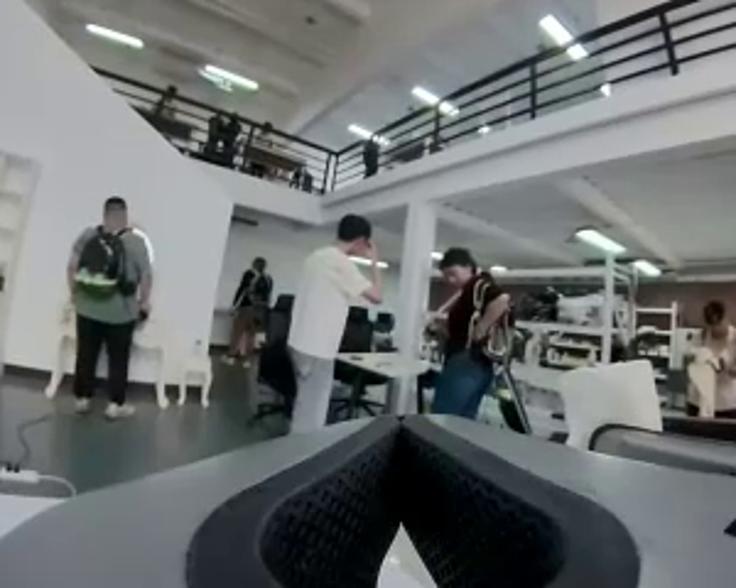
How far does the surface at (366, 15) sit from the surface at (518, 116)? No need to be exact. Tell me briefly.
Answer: Approximately 3.6m.
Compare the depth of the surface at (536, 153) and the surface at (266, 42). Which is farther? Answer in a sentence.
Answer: I think the surface at (266, 42).
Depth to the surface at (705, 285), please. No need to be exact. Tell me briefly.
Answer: Somewhere near 5.0m.
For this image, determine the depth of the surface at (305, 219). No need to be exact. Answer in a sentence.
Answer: I'd estimate 5.2m.
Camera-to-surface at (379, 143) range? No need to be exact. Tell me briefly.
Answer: Around 5.1m.
